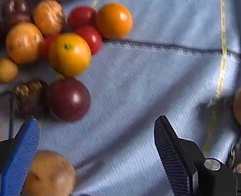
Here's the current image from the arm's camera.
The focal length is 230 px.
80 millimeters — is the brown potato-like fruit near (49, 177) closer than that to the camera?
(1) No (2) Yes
1
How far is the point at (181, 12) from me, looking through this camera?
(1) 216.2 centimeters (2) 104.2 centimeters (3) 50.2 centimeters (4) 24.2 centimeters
4
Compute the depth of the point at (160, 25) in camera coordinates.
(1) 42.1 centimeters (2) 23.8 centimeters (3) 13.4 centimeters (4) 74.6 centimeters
2
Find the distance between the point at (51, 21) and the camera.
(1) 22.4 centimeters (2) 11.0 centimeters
1
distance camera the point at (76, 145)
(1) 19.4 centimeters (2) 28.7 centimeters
1
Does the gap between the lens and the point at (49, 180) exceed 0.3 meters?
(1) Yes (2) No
2
